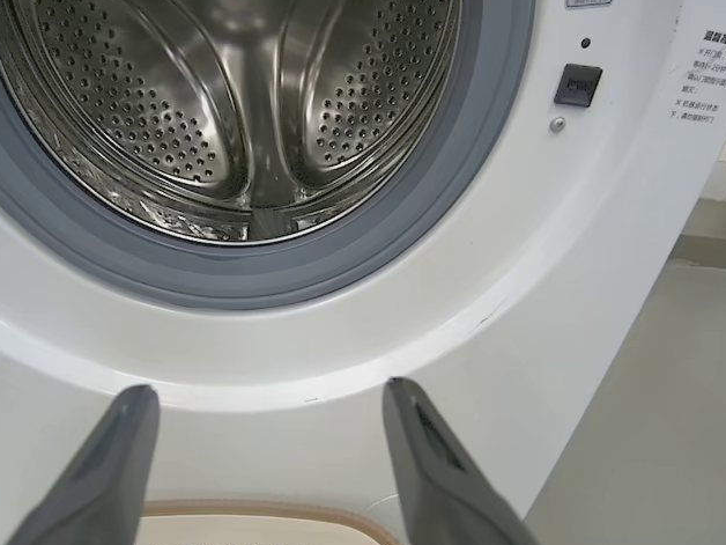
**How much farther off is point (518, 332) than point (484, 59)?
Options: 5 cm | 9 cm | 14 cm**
9 cm

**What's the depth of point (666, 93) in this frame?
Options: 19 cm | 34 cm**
34 cm

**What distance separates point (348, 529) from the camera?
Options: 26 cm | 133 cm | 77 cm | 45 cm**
45 cm

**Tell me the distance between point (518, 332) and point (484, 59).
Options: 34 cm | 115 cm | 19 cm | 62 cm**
19 cm

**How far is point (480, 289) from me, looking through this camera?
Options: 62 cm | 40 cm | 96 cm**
40 cm

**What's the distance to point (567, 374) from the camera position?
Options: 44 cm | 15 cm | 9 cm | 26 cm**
44 cm

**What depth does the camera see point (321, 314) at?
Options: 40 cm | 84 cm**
40 cm

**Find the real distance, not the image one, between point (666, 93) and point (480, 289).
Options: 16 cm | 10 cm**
16 cm

